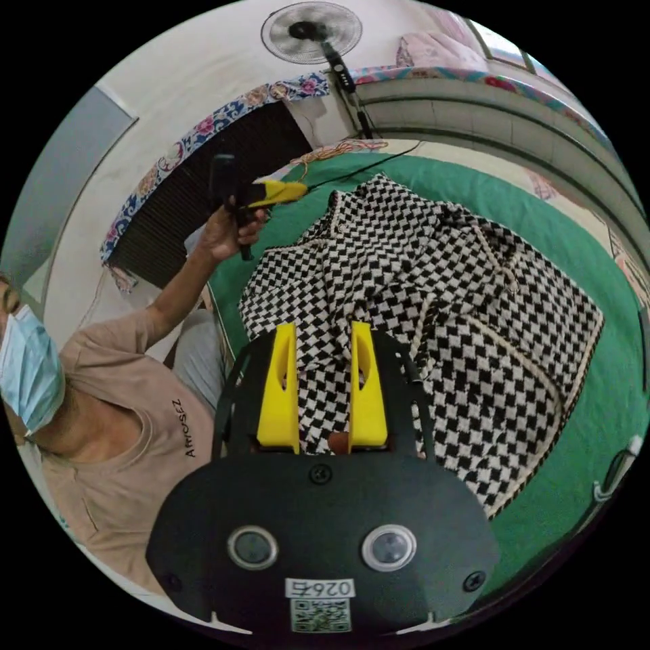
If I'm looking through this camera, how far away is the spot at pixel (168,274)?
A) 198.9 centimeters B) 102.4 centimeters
B
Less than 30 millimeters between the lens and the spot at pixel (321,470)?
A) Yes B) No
B
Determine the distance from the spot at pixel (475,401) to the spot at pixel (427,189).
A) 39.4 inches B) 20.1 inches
B
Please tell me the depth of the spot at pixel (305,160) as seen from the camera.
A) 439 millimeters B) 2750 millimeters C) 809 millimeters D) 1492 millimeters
C
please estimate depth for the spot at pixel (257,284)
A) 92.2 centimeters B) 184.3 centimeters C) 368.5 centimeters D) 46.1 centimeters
D
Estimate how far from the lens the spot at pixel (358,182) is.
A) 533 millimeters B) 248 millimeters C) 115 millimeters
A
